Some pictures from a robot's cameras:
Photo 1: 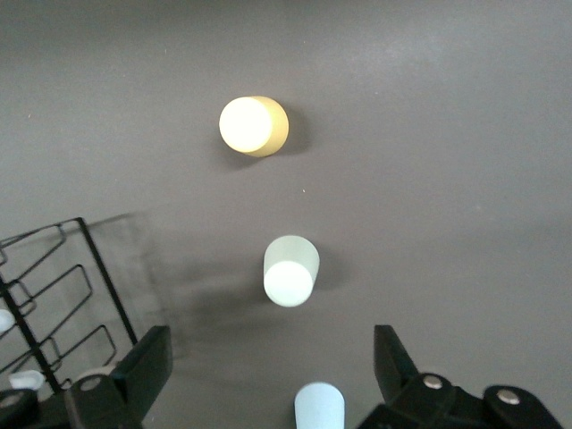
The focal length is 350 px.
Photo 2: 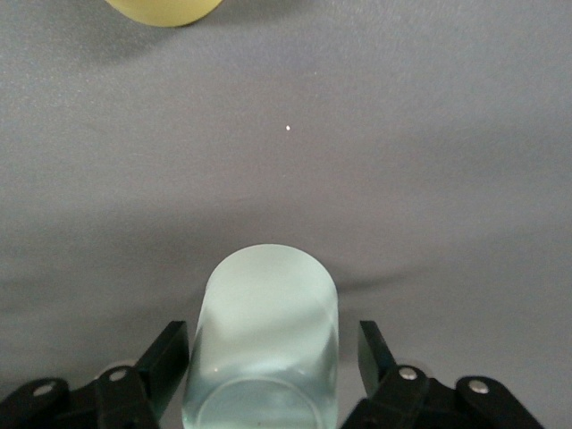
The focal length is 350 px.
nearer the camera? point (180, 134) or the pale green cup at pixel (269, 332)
The pale green cup at pixel (269, 332)
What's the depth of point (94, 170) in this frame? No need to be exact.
Approx. 18 cm
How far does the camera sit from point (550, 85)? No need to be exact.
Approx. 17 cm
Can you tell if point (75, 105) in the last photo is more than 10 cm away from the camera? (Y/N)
Y
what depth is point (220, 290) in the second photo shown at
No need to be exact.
Approx. 15 cm
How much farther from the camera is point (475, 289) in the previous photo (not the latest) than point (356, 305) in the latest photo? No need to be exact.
28 cm
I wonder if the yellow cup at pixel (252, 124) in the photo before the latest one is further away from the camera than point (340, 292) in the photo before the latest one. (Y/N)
N
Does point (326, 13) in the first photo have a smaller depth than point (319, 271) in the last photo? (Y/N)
N
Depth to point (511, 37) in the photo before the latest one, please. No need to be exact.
Approx. 41 cm
